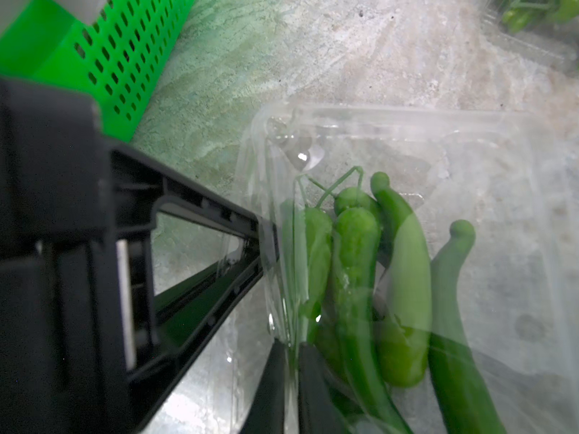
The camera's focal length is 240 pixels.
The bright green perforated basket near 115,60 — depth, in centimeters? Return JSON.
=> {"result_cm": 13.4}
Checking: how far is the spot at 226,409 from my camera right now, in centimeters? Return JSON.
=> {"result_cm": 13.6}
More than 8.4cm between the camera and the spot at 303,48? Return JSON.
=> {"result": true}
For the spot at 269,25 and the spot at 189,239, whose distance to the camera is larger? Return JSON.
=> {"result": "spot at 269,25"}
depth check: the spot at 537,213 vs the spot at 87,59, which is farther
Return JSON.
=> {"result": "spot at 537,213"}
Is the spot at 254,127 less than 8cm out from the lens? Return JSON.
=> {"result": false}
